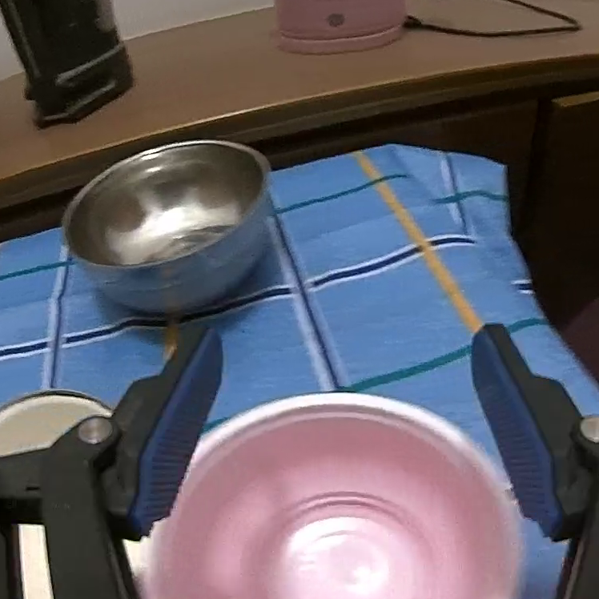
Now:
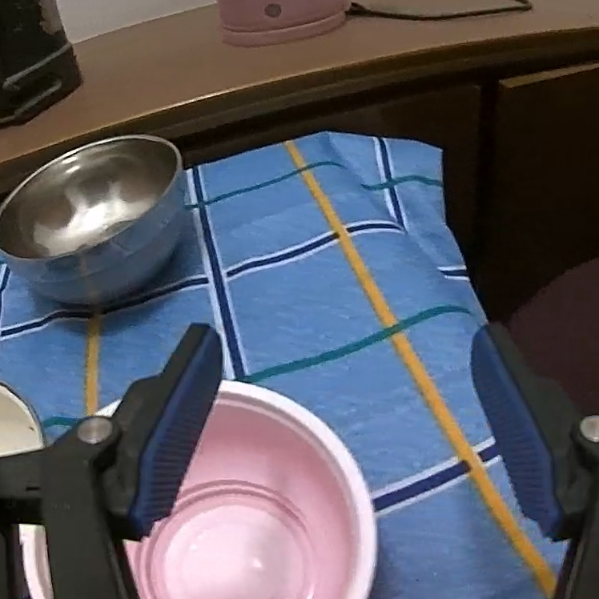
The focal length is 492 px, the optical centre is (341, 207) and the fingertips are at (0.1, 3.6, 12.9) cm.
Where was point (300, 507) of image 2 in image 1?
[419, 516]
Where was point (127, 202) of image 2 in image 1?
[207, 207]
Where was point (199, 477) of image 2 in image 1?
[312, 490]
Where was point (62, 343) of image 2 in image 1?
[137, 353]
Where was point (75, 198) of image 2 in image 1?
[148, 202]
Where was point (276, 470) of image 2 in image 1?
[396, 480]
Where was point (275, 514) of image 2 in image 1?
[389, 524]
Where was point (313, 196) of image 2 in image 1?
[390, 208]
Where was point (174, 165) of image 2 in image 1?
[258, 172]
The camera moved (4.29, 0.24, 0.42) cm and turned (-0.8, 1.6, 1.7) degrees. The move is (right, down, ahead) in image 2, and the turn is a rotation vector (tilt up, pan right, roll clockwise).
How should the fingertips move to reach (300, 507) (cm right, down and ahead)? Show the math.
Same point in image 1: (419, 516)
Lens distortion: too large to triangulate
Estimated depth ≈ 15.8 cm
Right of the camera ≈ -1.5 cm
Down from the camera ≈ 11.2 cm
Offset = (right, down, depth) − fingertips = (-1.5, 11.2, 15.8) − (0.1, 3.6, 12.9) = (-1.6, 7.6, 2.9) cm
Between the fingers? no
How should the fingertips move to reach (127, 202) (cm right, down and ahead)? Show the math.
Same point in image 1: (207, 207)
Lens distortion: too large to triangulate
Estimated depth ≈ 29.9 cm
Right of the camera ≈ -13.9 cm
Down from the camera ≈ -0.4 cm
Offset = (right, down, depth) − fingertips = (-13.9, -0.4, 29.9) − (0.1, 3.6, 12.9) = (-14.0, -4.0, 17.0) cm
Between the fingers? no
